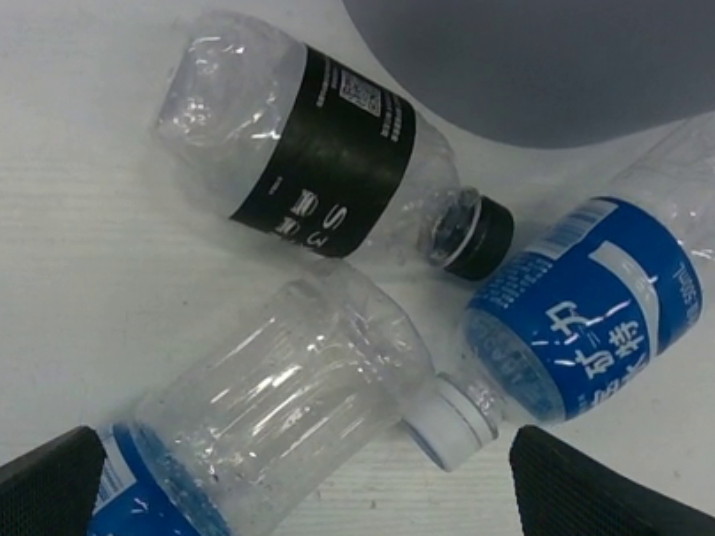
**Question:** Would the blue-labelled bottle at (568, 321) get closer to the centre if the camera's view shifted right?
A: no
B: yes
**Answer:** B

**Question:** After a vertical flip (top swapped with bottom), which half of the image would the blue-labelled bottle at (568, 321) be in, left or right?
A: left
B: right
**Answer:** B

